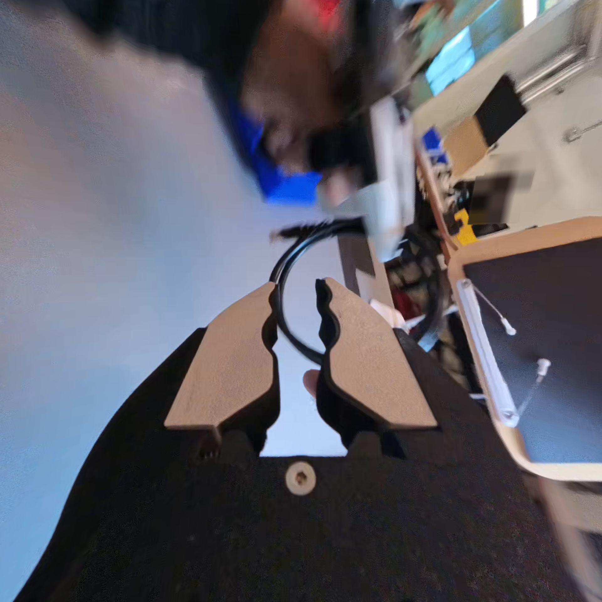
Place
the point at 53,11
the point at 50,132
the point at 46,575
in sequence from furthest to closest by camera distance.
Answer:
the point at 53,11
the point at 50,132
the point at 46,575

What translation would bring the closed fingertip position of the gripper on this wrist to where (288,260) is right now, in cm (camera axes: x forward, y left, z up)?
(4.5, 0.9, 2.2)

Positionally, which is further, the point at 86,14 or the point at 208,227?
the point at 208,227

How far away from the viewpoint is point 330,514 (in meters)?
0.045

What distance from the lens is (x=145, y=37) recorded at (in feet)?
0.516

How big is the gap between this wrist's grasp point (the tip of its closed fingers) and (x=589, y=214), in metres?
5.018

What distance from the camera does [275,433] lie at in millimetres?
255

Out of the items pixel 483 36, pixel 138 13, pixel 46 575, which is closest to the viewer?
pixel 46 575

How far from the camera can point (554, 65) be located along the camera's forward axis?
138.83 inches

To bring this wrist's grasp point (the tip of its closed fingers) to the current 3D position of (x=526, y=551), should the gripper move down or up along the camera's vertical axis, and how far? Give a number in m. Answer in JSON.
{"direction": "down", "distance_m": 0.051}

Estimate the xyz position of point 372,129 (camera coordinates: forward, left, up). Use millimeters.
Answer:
(133, -38, 90)

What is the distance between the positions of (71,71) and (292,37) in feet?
0.651

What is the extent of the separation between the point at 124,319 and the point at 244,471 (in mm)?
186

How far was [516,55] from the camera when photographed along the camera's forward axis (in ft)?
11.771

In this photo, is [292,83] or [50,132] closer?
[292,83]

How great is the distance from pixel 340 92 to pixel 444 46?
6.323 metres

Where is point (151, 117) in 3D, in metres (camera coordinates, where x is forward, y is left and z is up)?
(0.253, 0.150, 0.184)

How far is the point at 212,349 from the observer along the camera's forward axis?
0.085 m

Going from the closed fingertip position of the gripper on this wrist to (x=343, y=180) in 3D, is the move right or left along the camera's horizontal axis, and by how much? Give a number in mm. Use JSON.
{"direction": "right", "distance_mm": 27}

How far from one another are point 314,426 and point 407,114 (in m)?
0.310

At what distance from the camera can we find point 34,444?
0.141m

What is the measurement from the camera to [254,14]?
0.473 ft

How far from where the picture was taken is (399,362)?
7.9 centimetres

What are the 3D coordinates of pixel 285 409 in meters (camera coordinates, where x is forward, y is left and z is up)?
(0.273, 0.017, -0.118)

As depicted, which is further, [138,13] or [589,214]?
[589,214]

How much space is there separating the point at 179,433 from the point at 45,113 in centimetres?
26.7

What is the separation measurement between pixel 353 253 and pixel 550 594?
1.650 feet
